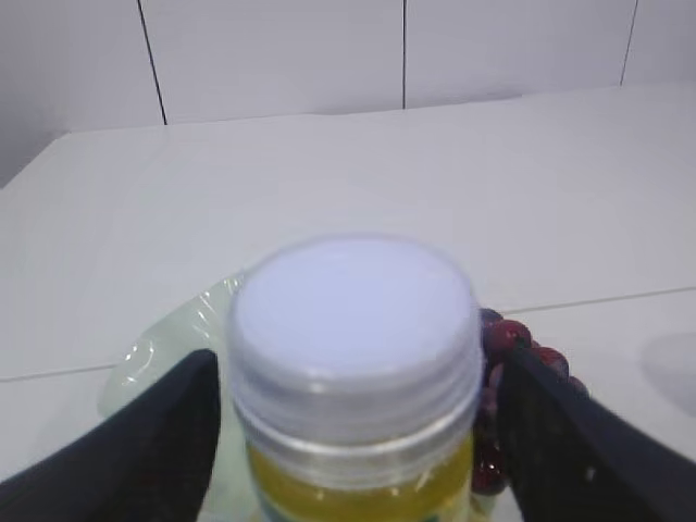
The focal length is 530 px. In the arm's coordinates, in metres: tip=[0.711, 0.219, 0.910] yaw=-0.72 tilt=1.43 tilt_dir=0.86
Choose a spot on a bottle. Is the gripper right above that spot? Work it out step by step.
Bottle: at (356, 359)
Spot straight below the gripper: (361, 400)
Error right in the image ≈ -0.001 m
Error up in the image ≈ -0.033 m, after correcting for the viewing angle (in raw pixels, the point is above the landing spot)
Image right, in the arm's axes = (cos(yaw), sin(yaw)) = (cos(-0.72), sin(-0.72)) = (0.752, -0.659)
Image up, in the arm's axes = (-sin(yaw), cos(yaw)) = (0.659, 0.752)
Move = error right × image right + error up × image up = -0.001 × (0.752, -0.659) + (-0.033) × (0.659, 0.752) = (-0.022, -0.024) m
Goal = tip + move = (0.711, 0.219) + (-0.022, -0.024) = (0.689, 0.195) m
Distance to move = √((-0.022)² + (-0.024)²) = 0.033 m
Lined up (within 0.02 m)? 0.033 ≥ 0.02, so no
